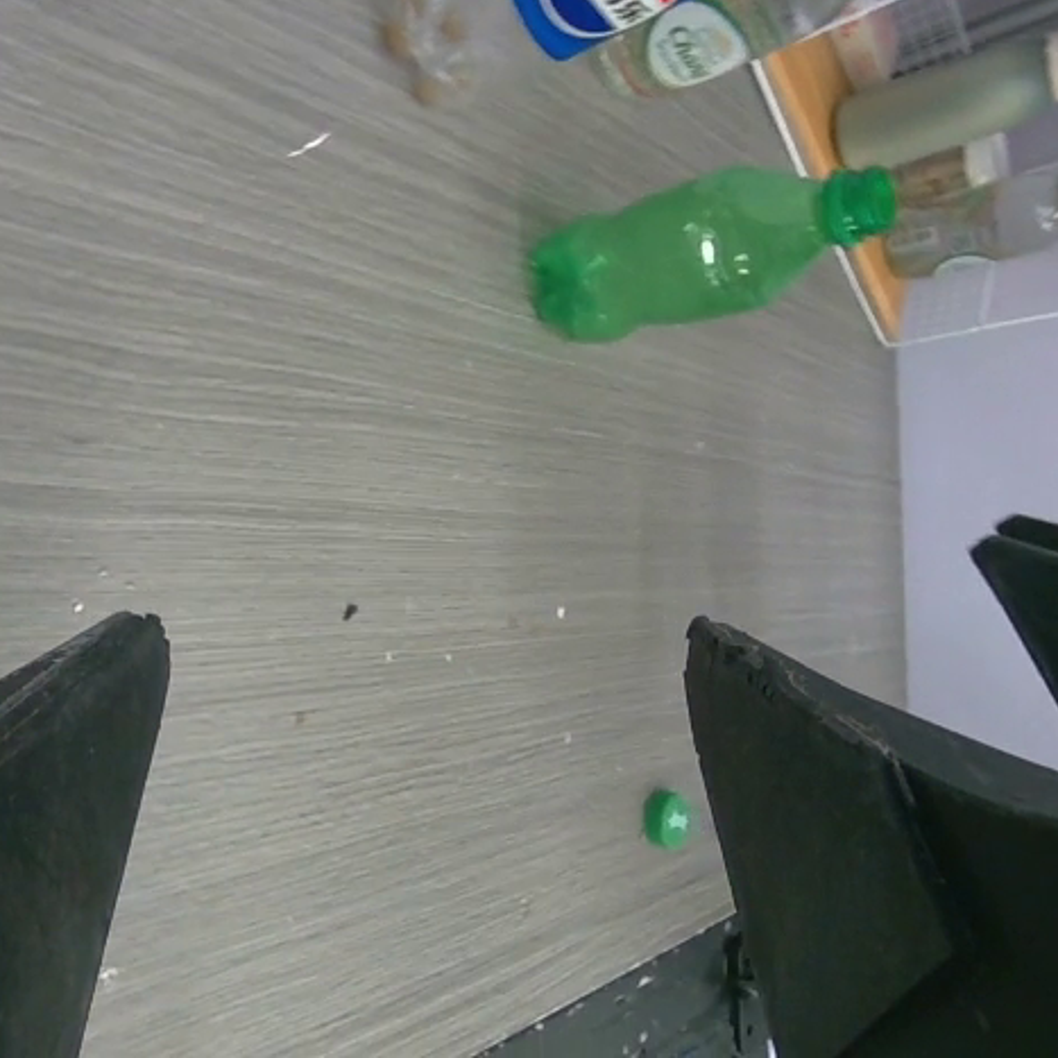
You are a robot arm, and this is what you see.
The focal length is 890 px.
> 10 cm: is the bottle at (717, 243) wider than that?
No.
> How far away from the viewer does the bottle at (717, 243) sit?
36.5 cm.
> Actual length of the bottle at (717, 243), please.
15.9 cm.
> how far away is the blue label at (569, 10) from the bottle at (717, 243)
10.7 cm.
